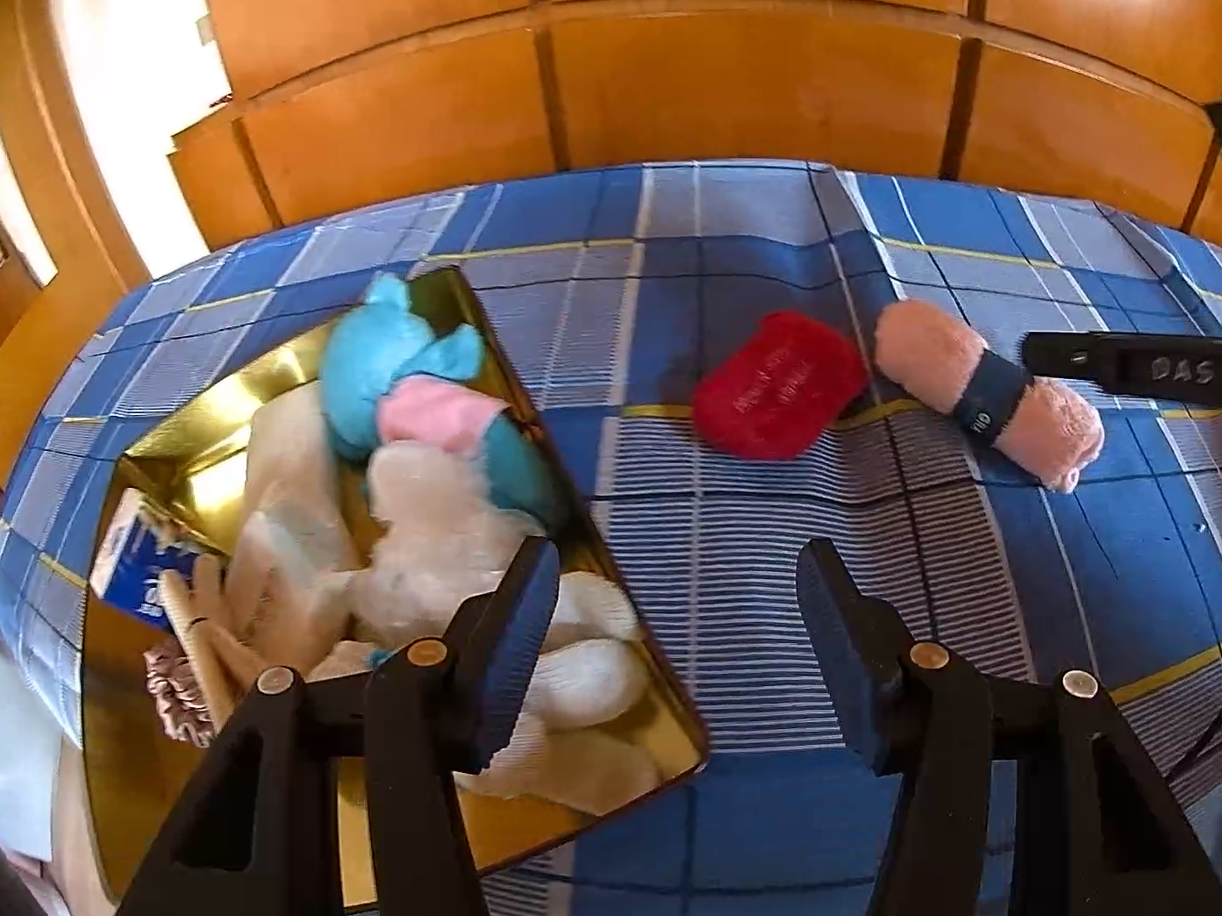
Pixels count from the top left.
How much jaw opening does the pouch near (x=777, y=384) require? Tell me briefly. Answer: Around 2.1 inches, I'd say.
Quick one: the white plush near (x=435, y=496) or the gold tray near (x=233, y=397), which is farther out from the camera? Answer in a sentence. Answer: It would be the gold tray.
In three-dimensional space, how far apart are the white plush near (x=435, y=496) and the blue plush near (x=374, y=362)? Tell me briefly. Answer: About 3.4 inches.
